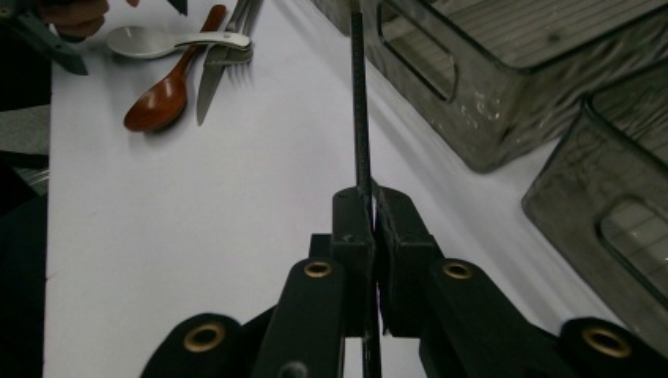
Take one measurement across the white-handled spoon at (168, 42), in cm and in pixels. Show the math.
Actual size: about 13.5 cm
Edges: (107, 42), (249, 42)
Size in pixels = 249 - 107 = 142 px
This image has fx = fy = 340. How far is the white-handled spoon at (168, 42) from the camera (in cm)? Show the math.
Depth = focal length * actual size / size in pixels = 340 * 13.5 / 142 = 32.3 cm
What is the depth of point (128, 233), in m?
0.221
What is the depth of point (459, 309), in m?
0.059
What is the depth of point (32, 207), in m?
0.320
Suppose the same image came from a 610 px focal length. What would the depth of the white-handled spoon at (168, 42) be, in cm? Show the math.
Depth = focal length * actual size / size in pixels = 610 * 13.5 / 142 = 58.0 cm
